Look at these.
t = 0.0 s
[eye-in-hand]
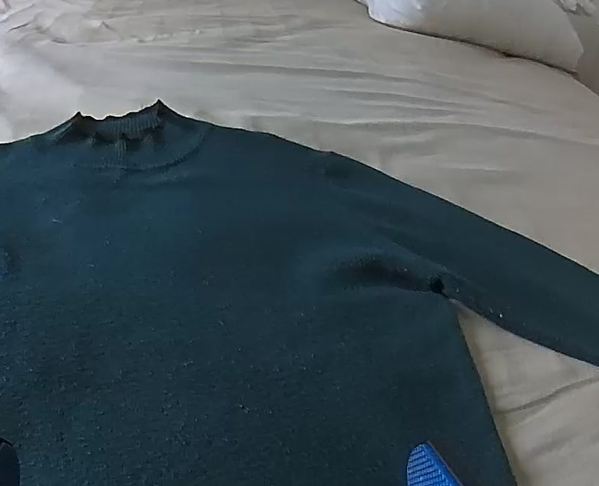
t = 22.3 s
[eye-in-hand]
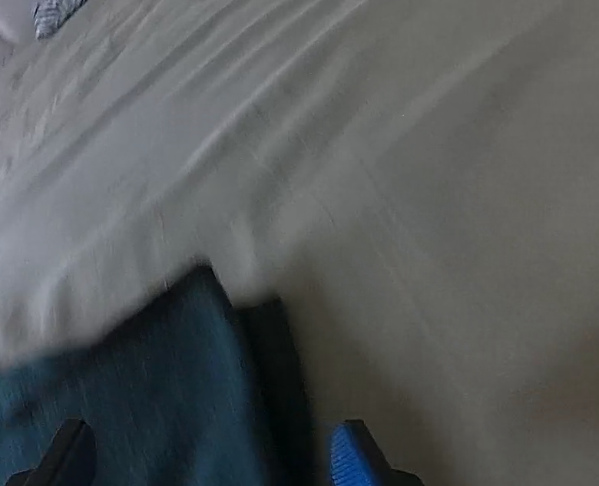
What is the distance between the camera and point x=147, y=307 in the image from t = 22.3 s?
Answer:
About 22.6 centimeters from the camera.
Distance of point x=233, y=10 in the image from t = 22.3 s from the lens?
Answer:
42.7 centimeters from the camera.
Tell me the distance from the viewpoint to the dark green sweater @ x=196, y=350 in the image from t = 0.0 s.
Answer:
24.8 centimeters.
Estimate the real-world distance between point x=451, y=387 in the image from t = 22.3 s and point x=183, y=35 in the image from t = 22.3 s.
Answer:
Straight line: 43.8 centimeters.
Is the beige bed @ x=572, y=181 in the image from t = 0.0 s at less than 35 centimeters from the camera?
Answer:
No
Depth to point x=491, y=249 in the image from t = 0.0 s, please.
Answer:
Roughly 37.6 centimeters from the viewpoint.
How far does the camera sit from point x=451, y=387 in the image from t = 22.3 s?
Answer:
Around 15.2 centimeters.
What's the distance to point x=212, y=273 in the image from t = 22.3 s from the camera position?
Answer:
Around 22.2 centimeters.
